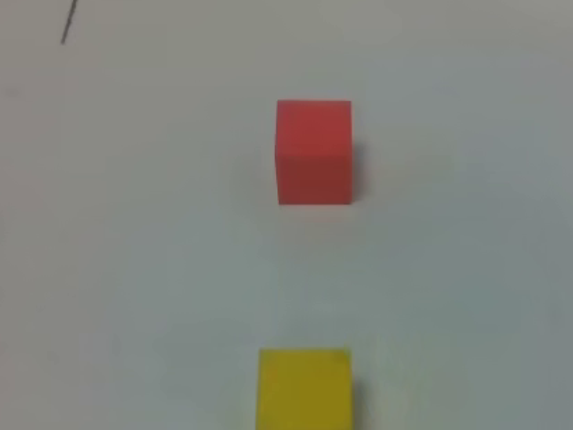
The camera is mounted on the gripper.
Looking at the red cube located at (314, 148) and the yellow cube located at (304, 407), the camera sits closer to the yellow cube.
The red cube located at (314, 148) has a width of four centimetres.
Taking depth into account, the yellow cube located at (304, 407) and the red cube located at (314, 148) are fifteen centimetres apart.
